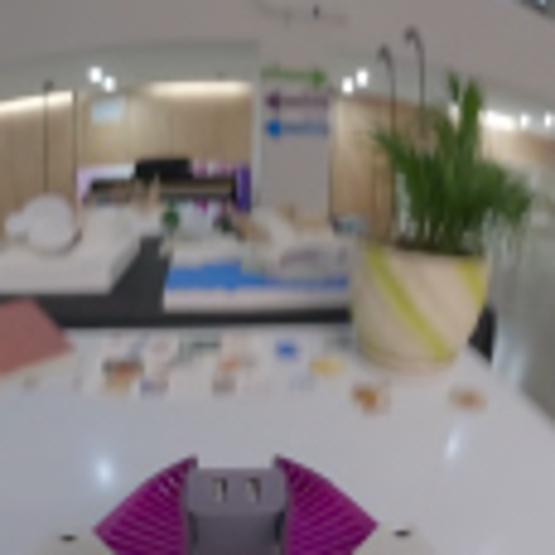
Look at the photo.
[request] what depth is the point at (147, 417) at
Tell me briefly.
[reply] Roughly 15.2 in from the viewpoint.
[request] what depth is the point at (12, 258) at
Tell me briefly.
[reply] Roughly 33.4 in from the viewpoint.
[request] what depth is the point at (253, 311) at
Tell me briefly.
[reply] Roughly 28.9 in from the viewpoint.
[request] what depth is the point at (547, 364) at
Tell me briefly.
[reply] Roughly 90.5 in from the viewpoint.
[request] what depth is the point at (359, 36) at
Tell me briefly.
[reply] Roughly 132.5 in from the viewpoint.
